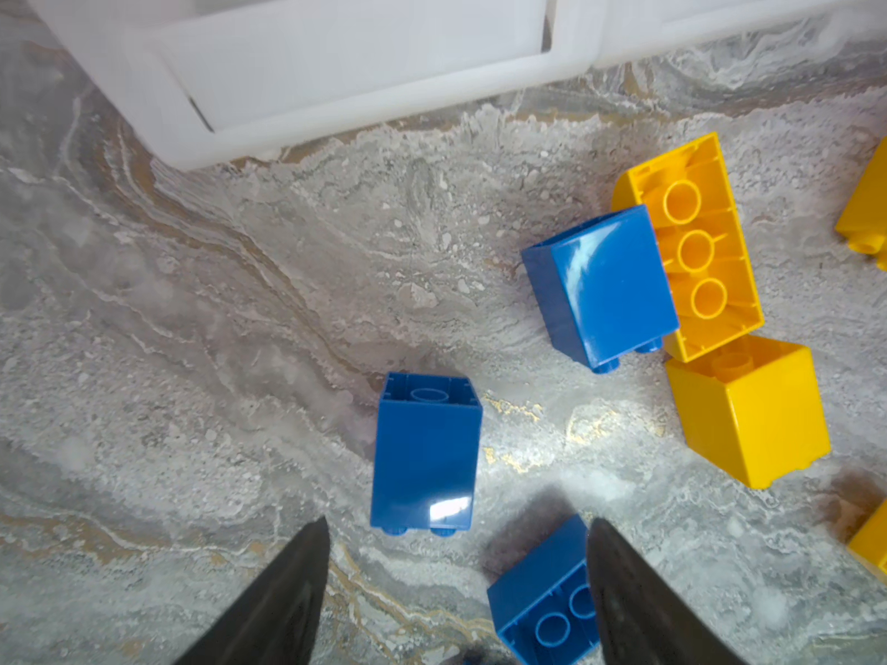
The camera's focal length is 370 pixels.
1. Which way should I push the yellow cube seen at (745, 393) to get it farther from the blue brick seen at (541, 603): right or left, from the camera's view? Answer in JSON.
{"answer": "right"}
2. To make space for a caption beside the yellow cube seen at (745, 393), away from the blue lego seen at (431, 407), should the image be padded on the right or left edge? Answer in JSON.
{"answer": "right"}
